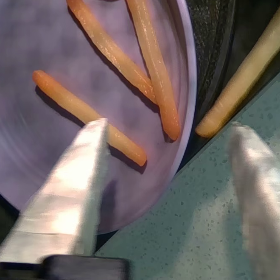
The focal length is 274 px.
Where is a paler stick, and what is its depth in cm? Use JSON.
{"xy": [255, 63], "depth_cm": 12.8}
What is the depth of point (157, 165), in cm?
15.5
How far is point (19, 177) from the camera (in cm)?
21.8
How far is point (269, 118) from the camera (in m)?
0.189
